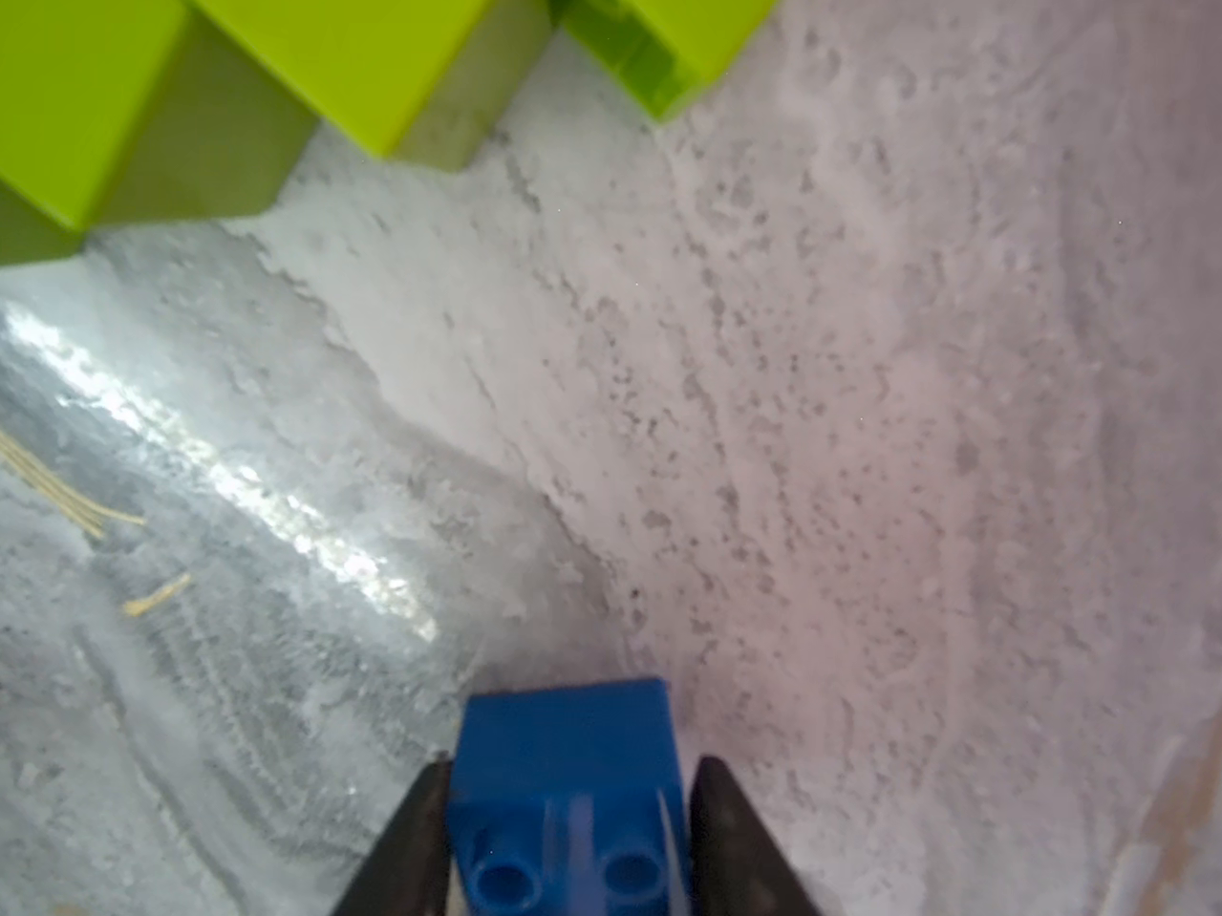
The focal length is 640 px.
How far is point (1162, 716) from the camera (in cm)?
10.2
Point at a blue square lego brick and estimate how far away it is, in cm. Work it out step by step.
Location: (567, 791)
Edge pixels: (455, 853), (685, 830)
Apparent span = sqrt((685 - 455)**2 + (853 - 830)**2) = 231 px
Physical span ~ 3.0 cm
Distance from the camera = focal length * physical span / apparent span = 640 * 3.0 / 231 = 8.3 cm
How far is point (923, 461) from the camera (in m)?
0.089
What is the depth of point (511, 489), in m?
0.091
